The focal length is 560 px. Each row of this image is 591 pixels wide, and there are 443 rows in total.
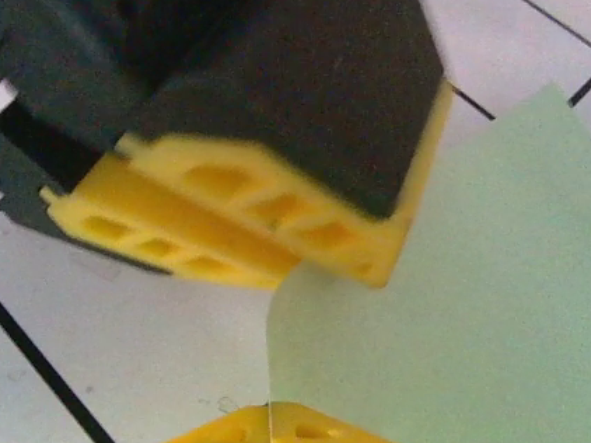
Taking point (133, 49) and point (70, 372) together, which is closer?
point (133, 49)

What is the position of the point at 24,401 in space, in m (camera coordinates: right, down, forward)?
(-0.069, 0.046, 0.135)

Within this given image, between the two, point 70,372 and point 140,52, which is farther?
point 70,372

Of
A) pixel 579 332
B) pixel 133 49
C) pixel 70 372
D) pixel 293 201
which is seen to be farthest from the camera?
pixel 579 332

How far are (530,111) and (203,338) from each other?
0.601ft

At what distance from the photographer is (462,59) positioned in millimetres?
264

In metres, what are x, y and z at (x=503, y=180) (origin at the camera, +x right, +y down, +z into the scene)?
(0.082, -0.016, 0.224)

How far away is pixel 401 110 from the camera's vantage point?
82mm

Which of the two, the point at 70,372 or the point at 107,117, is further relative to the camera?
the point at 70,372

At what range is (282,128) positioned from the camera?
0.209 feet

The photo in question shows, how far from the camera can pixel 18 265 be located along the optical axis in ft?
0.504

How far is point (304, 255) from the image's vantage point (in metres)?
0.099

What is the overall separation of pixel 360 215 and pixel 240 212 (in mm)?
19

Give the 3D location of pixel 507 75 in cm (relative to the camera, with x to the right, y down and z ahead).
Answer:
(9.9, -6.8, 26.6)

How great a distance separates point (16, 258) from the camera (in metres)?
0.155

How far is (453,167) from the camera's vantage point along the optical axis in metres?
0.221

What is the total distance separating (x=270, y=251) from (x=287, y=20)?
6.2 cm

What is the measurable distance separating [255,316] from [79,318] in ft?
0.166

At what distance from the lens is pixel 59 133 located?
92 mm

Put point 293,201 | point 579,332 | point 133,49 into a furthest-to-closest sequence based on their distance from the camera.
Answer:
point 579,332
point 293,201
point 133,49

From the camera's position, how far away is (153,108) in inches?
2.45

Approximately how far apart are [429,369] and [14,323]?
120 mm
